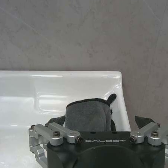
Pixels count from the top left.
Now find how far the cloth seen at [87, 115] is from the spot at [66, 14].
A. 0.098 metres
B. 0.045 metres
C. 0.021 metres
D. 0.213 metres
D. 0.213 metres
Distance to the spot at [60, 109] exceeds distance to the cloth seen at [87, 115] by how much?
A. 0.076 metres
B. 0.130 metres
C. 0.045 metres
D. 0.221 metres
A. 0.076 metres
If I'm looking through this camera, how far away is the spot at [33, 0]?
A. 0.614 metres
B. 0.297 metres
C. 1.270 metres
D. 0.143 metres
B. 0.297 metres
